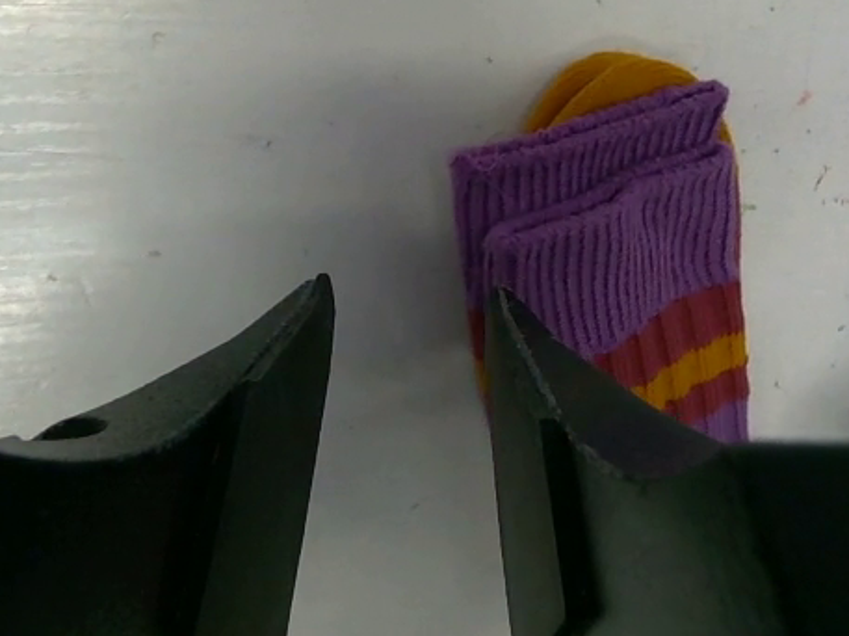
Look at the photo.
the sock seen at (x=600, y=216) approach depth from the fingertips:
0.027 m.
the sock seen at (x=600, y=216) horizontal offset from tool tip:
Right by 0.044 m.
